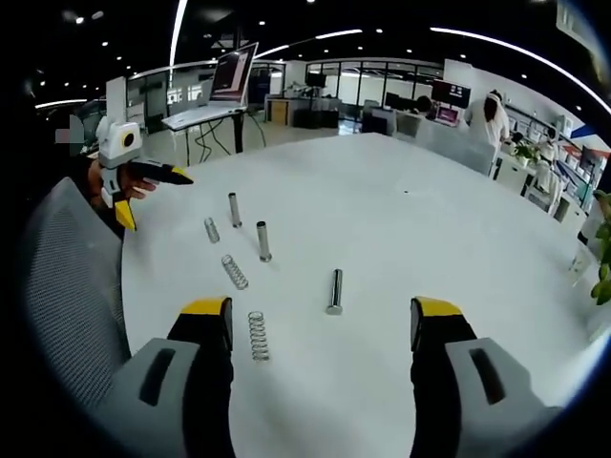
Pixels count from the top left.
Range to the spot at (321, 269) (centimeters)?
Somewhere near 27.6 centimeters.

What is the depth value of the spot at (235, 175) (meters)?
It's roughly 0.533 meters from the lens.

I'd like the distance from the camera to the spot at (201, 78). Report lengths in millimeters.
3980 millimeters or so.

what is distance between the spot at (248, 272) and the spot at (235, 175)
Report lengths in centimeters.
~36.3 centimeters

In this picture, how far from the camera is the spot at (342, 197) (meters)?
About 0.478 meters from the camera.

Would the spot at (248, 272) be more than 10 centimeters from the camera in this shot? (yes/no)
yes

